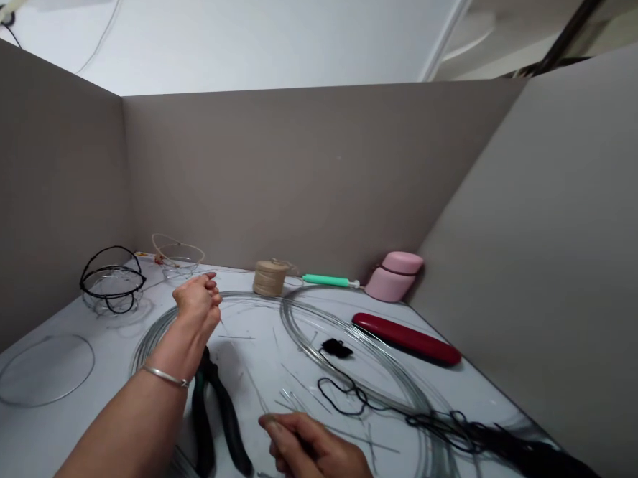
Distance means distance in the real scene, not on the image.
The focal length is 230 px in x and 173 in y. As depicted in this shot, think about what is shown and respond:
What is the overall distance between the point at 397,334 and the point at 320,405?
25.8 centimetres

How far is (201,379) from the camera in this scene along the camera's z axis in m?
0.307

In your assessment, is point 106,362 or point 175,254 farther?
point 175,254

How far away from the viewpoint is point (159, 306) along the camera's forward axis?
0.440 meters

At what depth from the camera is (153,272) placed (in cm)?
55.3

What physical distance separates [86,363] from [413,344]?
593mm

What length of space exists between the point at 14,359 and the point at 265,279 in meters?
0.539

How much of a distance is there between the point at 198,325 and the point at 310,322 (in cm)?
34.3

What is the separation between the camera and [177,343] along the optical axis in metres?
0.227

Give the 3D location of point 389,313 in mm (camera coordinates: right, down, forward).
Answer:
(144, 238, 710)

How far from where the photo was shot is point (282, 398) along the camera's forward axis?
35.6cm

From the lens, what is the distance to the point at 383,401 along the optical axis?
419mm

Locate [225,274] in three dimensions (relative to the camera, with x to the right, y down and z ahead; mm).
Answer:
(-252, 144, 661)

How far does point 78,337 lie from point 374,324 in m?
0.601

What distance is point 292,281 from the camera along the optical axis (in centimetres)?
72.9

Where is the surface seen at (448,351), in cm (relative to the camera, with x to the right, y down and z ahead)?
(19.8, 26.6, 57.5)

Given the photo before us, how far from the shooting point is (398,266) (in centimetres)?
74.7

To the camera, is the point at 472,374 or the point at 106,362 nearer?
the point at 106,362

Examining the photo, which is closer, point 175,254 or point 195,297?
point 195,297

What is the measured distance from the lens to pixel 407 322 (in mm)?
698

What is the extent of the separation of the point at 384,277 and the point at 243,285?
1.173ft
